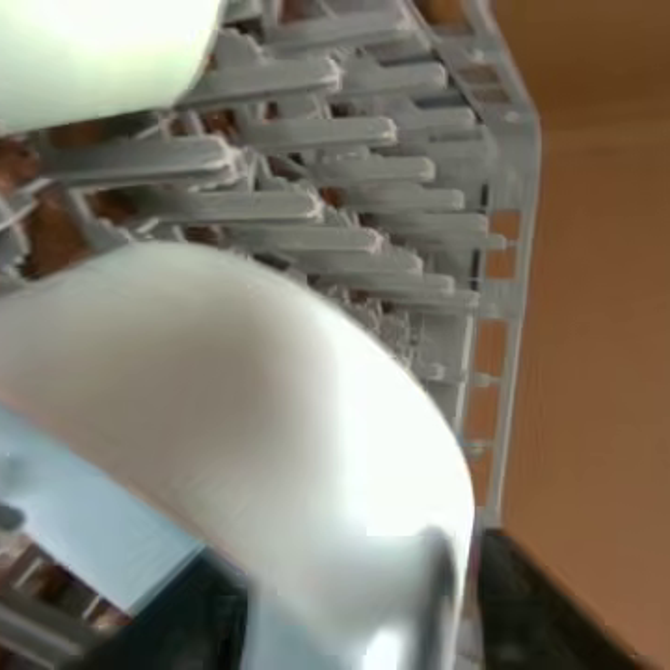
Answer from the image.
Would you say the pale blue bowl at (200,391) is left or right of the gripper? left
